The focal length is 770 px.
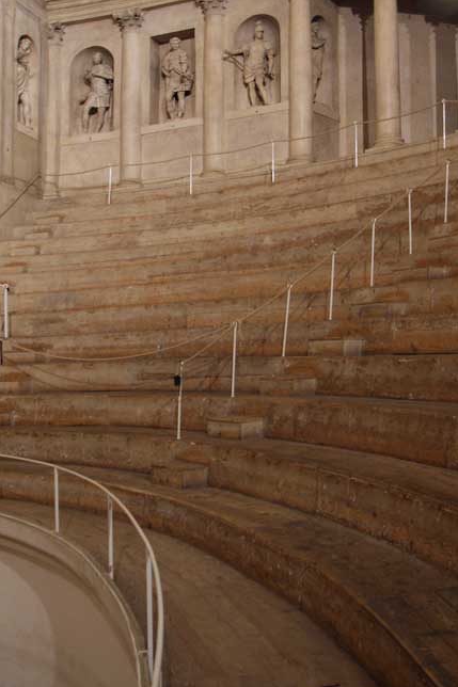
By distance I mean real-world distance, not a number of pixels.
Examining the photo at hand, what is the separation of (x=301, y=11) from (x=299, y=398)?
13398 millimetres

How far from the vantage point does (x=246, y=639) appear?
451 cm

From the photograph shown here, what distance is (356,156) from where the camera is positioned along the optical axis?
48.2 ft

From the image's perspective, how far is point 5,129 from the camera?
1796 centimetres

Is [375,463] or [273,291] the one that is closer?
[375,463]

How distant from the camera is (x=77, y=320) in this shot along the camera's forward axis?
1175 cm

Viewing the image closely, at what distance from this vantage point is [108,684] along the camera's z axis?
5.94 m

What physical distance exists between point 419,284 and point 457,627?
5172 mm

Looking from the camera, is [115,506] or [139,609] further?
[115,506]

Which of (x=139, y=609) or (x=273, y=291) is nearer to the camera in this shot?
(x=139, y=609)

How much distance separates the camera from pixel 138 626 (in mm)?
4642

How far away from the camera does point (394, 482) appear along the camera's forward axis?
5.12 meters

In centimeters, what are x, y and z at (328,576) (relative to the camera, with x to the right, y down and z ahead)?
(57, 132, 450)

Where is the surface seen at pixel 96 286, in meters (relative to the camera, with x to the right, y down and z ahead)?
(-2.18, -0.95, 12.62)

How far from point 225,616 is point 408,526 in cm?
124

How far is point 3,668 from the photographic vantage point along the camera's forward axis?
863 centimetres

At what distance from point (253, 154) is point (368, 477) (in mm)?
14529

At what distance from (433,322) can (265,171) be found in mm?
11347

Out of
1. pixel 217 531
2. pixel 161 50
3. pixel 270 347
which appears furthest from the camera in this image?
pixel 161 50

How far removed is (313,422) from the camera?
23.1 ft

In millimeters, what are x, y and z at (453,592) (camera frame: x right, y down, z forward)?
(1162, 1287, 4106)

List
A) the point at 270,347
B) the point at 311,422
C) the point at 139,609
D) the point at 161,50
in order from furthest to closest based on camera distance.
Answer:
the point at 161,50, the point at 270,347, the point at 311,422, the point at 139,609

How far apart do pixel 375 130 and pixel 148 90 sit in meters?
6.03
